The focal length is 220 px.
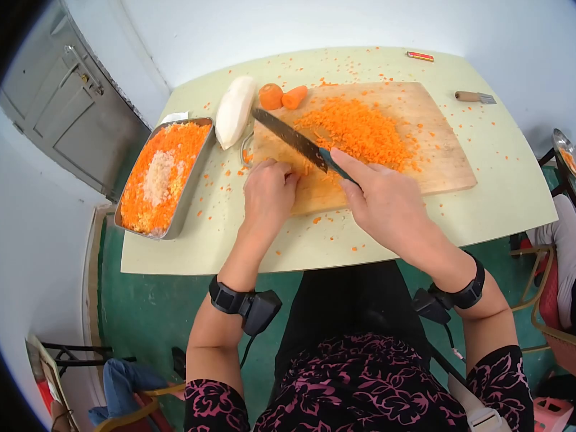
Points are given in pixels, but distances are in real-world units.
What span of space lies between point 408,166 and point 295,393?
0.362 metres

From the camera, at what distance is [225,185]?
0.381 m

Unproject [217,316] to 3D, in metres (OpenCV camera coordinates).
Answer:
(-0.098, 0.133, 0.266)

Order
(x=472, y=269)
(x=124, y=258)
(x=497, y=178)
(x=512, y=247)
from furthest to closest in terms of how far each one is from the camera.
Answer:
1. (x=512, y=247)
2. (x=124, y=258)
3. (x=497, y=178)
4. (x=472, y=269)

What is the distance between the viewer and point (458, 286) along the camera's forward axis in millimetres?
185

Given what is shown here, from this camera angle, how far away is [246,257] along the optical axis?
268mm

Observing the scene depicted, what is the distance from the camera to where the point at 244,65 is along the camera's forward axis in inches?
21.17

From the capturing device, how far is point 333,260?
302mm

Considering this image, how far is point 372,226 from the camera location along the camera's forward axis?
0.196 metres

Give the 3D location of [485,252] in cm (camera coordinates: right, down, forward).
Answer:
(109.5, 20.5, 86.3)

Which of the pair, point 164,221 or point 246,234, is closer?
point 246,234

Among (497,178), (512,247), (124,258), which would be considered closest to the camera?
(497,178)

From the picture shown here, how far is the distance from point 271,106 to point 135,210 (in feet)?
1.084

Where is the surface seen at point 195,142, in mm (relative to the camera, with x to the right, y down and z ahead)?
(-182, -140, 388)

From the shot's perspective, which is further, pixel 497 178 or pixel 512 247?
pixel 512 247

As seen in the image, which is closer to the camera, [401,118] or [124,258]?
[401,118]

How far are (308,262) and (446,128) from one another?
0.357 m

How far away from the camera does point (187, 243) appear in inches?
13.97

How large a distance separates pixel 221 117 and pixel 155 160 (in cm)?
16.0

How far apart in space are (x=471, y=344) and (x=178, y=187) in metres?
0.527

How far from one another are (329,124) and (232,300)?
31.6 centimetres

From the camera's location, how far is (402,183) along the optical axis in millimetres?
184

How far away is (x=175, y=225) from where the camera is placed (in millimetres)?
335
